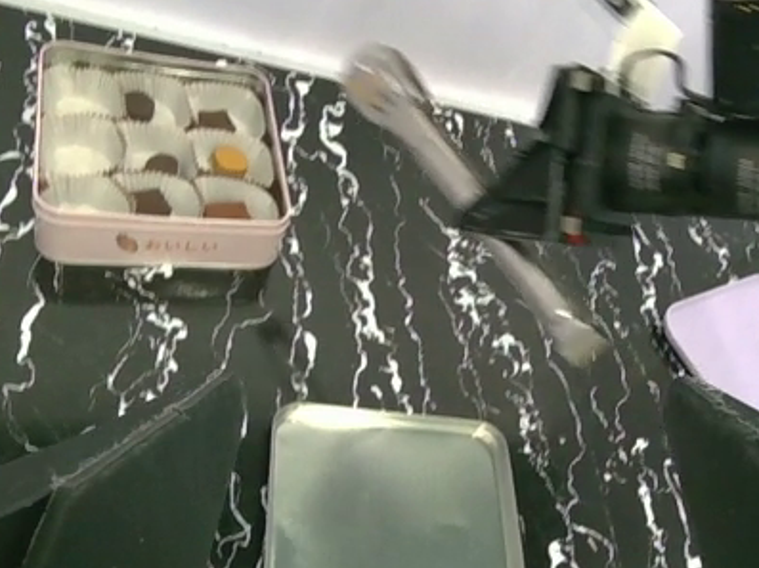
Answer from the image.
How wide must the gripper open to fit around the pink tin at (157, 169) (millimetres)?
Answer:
186
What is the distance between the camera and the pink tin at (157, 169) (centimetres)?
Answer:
60.2
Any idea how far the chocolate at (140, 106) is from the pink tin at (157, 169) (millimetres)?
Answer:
73
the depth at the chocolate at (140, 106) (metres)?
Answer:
0.634
